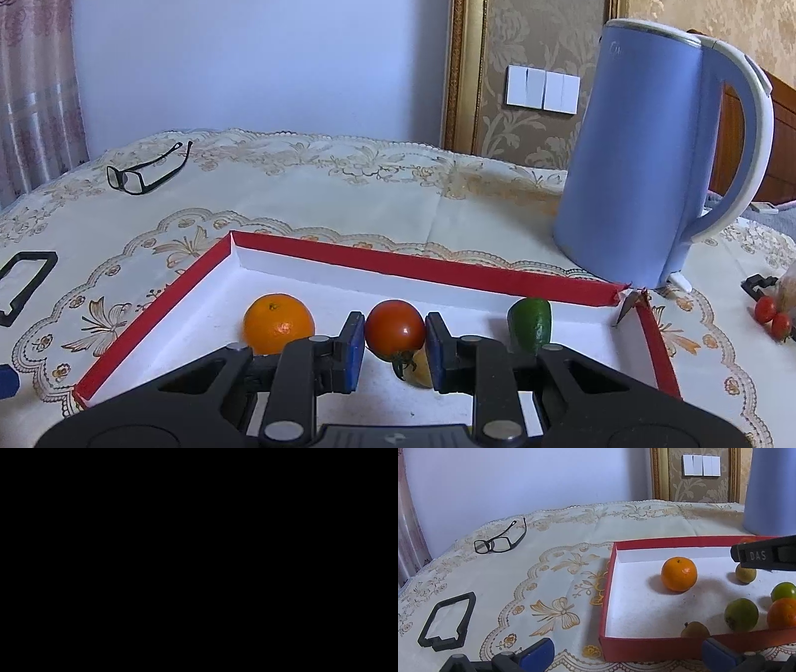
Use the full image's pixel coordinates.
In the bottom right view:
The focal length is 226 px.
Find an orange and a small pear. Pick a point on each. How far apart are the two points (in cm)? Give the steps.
Orange: pixel (679, 574), depth ≈ 25.4 cm
Small pear: pixel (694, 630), depth ≈ 18.6 cm
Difference across the image ≈ 5.1 cm
Depth difference = 25.4 − 18.6 = 6.8 cm
Distance = √(difference across the image² + depth difference²) = √(5.1² + 6.8²) = 8.5 cm
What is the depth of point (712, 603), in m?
0.248
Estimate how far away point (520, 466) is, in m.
0.805
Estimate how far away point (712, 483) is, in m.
0.863
